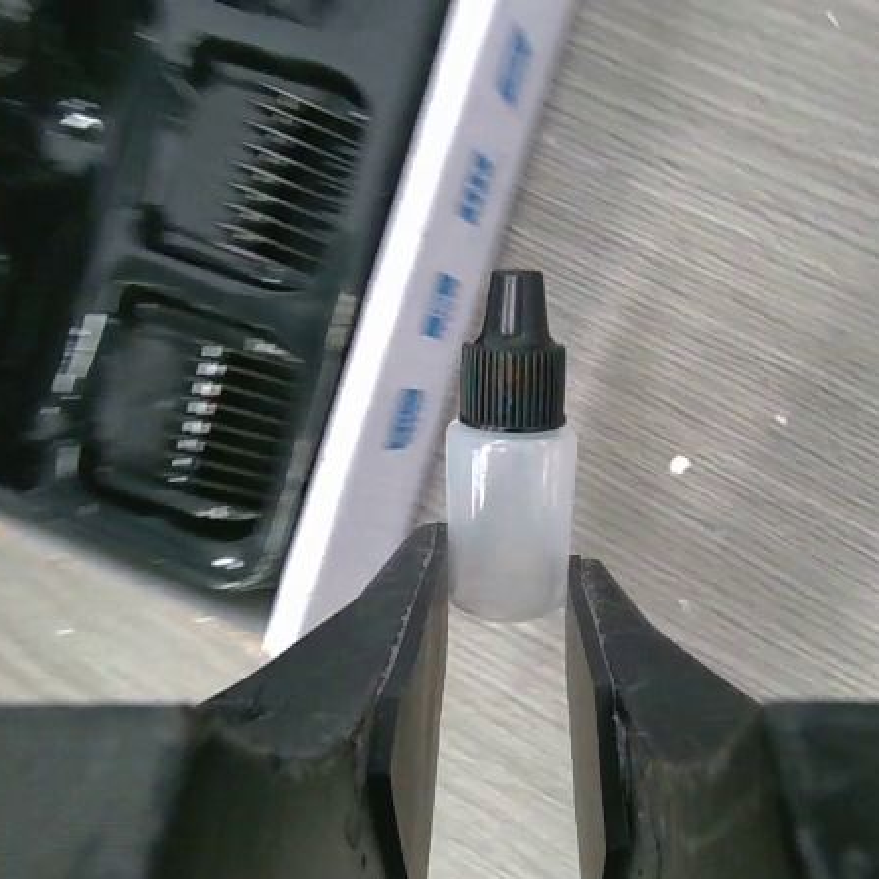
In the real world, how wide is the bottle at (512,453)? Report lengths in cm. 1.9 cm.
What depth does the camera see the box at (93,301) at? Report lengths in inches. 8.3 in.
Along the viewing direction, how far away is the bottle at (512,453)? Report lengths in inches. 4.9 in.
